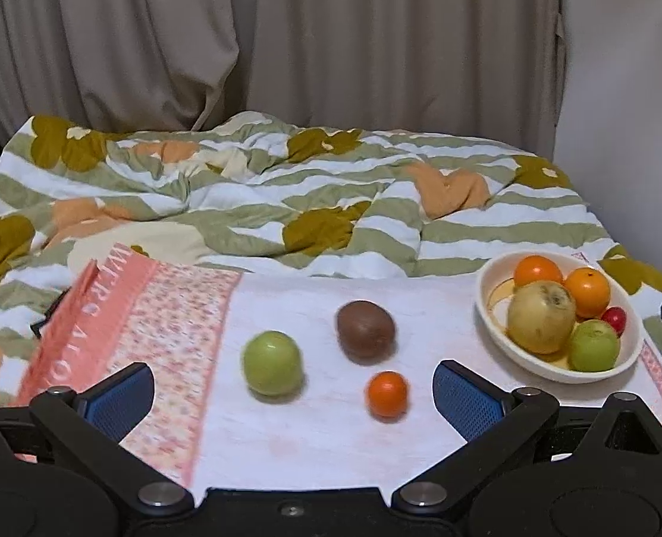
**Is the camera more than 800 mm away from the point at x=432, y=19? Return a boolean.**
True

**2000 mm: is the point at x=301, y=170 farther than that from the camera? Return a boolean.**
False

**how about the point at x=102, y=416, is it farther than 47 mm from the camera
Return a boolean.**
True

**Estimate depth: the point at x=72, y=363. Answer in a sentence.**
Along the camera's viewing axis, the point at x=72, y=363 is 385 mm out.

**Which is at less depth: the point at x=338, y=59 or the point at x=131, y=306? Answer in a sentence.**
Comparing the point at x=338, y=59 with the point at x=131, y=306, the nearer to the camera is the point at x=131, y=306.

